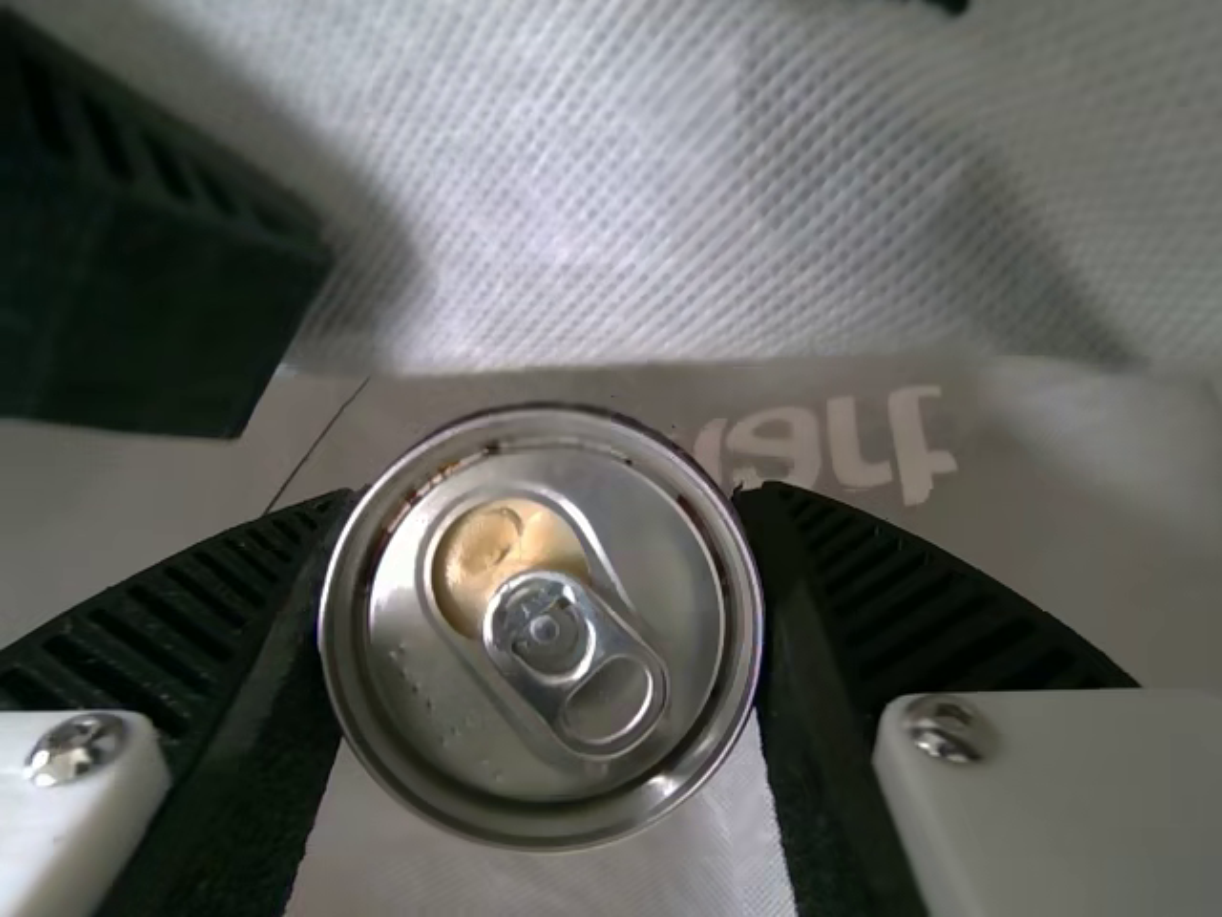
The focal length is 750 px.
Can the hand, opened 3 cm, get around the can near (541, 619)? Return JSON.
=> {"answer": false}
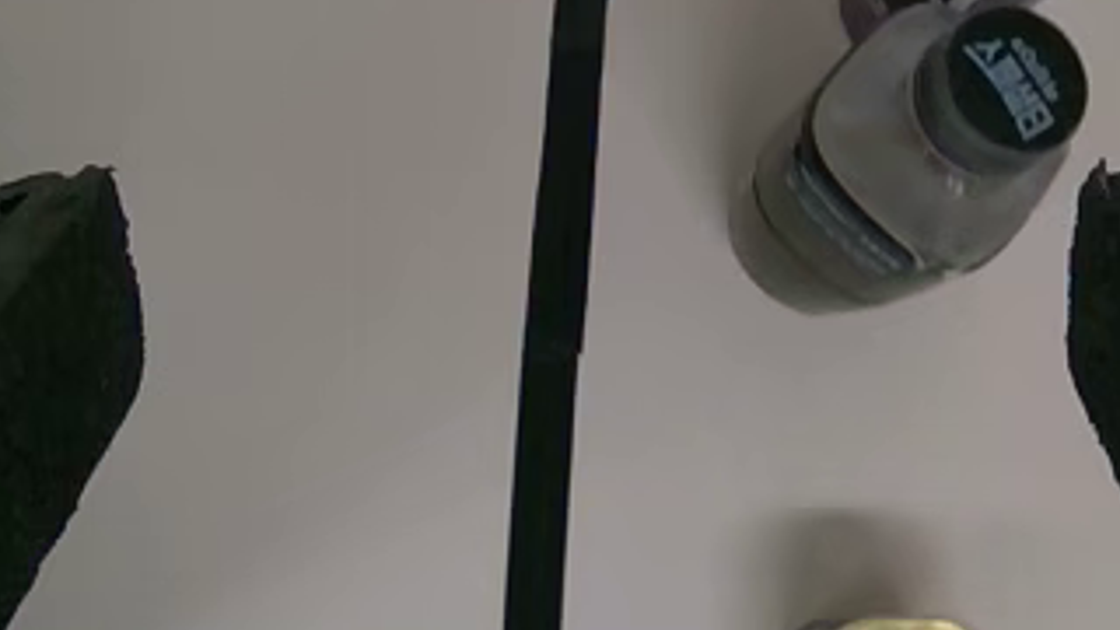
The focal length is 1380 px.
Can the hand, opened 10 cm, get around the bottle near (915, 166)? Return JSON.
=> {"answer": true}
